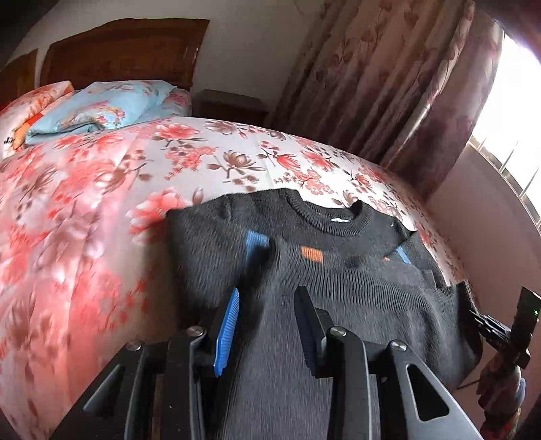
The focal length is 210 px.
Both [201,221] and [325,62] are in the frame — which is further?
[325,62]

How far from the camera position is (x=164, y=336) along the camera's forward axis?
0.13 meters

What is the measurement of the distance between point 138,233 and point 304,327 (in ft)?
0.58

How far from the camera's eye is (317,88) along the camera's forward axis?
1024 mm

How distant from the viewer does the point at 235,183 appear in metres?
0.27

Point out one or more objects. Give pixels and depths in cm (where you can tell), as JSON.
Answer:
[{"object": "floral bedsheet", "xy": [84, 209]}, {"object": "dark charcoal knit sweater", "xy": [338, 281], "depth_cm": 19.6}]

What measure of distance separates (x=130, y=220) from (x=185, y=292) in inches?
4.09

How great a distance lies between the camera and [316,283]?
7.45 inches

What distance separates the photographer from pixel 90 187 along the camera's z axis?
0.18 meters

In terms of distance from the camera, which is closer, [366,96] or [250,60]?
[366,96]

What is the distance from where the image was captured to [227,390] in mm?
109

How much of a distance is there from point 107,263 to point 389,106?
0.88m

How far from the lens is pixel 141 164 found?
9.39 inches

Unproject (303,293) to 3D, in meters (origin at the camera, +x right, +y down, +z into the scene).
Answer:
(0.020, 0.032, 0.110)

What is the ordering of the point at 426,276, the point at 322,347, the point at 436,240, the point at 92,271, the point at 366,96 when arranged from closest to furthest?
the point at 322,347, the point at 92,271, the point at 426,276, the point at 436,240, the point at 366,96

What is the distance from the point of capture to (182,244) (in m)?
0.17

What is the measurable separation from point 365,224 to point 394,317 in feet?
0.49

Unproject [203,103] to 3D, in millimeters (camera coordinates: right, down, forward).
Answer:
(-428, -902, 1162)
